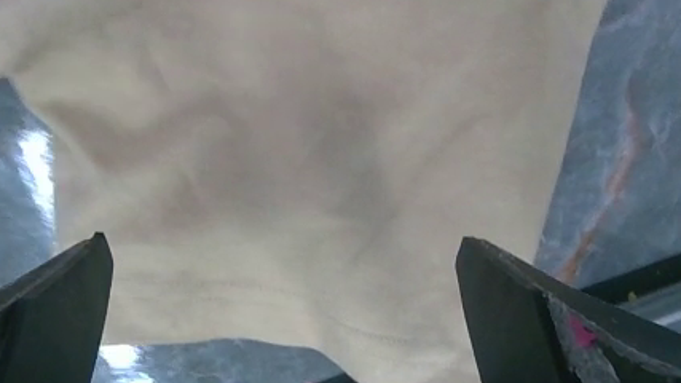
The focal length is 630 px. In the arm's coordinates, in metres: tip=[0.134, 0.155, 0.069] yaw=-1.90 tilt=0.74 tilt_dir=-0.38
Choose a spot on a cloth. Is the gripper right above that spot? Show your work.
Cloth: at (292, 15)
Going straight down, the gripper lands at: (276, 205)
Gap right in the image ≈ 0.006 m
Gap up in the image ≈ 0.064 m
Image right, in the arm's axes = (cos(yaw), sin(yaw)) = (cos(-1.90), sin(-1.90)) = (-0.323, -0.946)
Image up, in the arm's axes = (-sin(yaw), cos(yaw)) = (0.946, -0.323)
Move = gap right × image right + gap up × image up = 0.006 × (-0.323, -0.946) + 0.064 × (0.946, -0.323) = (0.059, -0.026) m
Target = tip + move = (0.134, 0.155) + (0.059, -0.026) = (0.193, 0.129) m
Length of the move = √(0.059² + (-0.026)²) = 0.064 m
Lined up (within 0.02 m)? 0.064 ≥ 0.02, so no
